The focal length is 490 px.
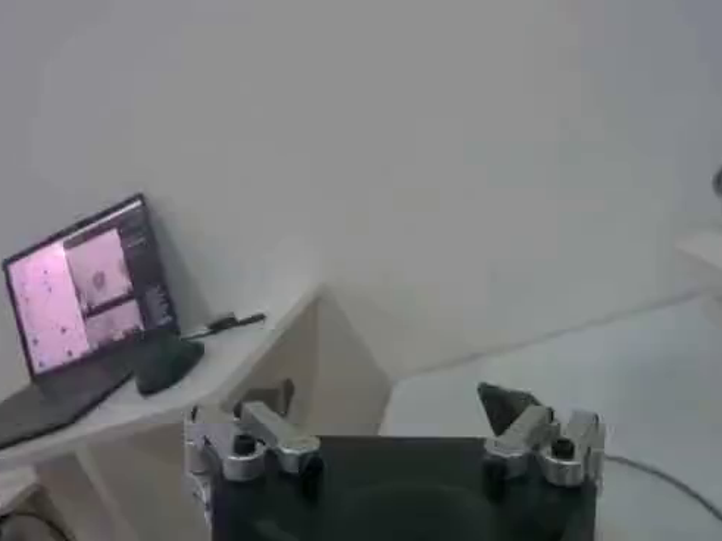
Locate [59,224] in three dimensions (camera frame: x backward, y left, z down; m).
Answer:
(-0.915, 0.568, -0.087)

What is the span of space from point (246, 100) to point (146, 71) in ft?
0.59

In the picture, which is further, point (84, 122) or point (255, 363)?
point (84, 122)

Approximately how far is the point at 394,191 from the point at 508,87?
21.4cm

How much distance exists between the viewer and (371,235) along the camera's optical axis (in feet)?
2.53

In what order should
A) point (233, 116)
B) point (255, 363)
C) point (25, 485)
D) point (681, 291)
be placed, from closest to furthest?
point (255, 363) → point (681, 291) → point (233, 116) → point (25, 485)

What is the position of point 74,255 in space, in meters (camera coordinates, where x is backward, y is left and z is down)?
(-0.895, 0.528, -0.029)

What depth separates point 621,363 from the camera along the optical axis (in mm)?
606

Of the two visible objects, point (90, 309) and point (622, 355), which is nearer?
point (622, 355)

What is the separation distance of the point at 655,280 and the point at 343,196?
47.3 centimetres

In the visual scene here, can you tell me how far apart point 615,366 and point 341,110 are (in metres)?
0.52

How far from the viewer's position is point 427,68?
0.68 m

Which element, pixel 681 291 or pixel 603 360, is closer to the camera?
pixel 603 360

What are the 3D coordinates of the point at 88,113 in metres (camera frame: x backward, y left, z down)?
(-0.833, 0.467, -0.269)

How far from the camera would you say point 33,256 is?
0.93 metres

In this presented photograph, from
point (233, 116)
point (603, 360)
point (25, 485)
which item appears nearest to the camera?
point (603, 360)

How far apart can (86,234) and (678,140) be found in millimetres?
957

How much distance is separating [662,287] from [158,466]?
1.00 metres

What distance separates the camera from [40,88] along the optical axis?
84.3 centimetres

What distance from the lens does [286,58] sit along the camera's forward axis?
723 mm

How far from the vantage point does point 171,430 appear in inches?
38.78

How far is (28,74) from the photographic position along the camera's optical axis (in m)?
0.84

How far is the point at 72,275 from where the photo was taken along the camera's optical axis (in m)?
0.90
